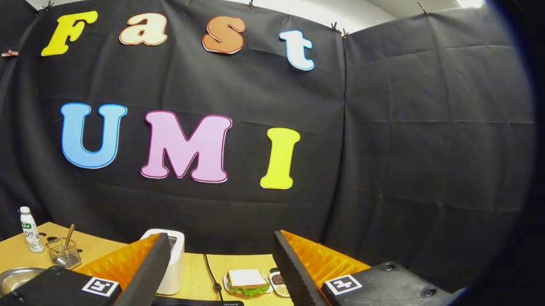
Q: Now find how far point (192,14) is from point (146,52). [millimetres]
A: 337
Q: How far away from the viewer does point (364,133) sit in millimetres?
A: 1058
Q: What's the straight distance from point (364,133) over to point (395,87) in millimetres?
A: 329
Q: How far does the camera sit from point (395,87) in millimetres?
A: 936
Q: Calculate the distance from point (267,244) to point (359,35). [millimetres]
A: 1478
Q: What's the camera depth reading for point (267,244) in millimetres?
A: 974
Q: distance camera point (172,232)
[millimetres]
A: 590
